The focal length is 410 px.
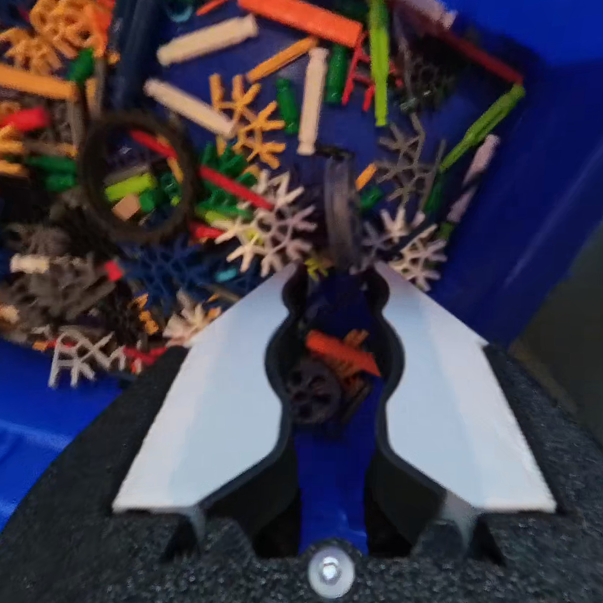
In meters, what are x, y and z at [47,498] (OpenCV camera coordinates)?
(-0.039, 0.031, 0.067)

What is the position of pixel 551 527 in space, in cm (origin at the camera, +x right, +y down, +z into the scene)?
(3.7, 3.3, 5.6)

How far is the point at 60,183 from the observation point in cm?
16.0

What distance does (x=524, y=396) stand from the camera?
77 millimetres

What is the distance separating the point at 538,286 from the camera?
12.0 centimetres

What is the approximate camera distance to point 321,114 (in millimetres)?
145

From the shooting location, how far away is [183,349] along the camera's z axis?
9.7cm

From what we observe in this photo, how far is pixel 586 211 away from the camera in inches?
4.30

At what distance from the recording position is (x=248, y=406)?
80 mm

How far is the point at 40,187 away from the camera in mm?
159

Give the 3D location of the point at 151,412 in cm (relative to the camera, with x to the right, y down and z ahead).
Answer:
(-2.8, 2.1, 8.1)

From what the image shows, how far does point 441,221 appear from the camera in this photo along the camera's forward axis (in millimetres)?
158
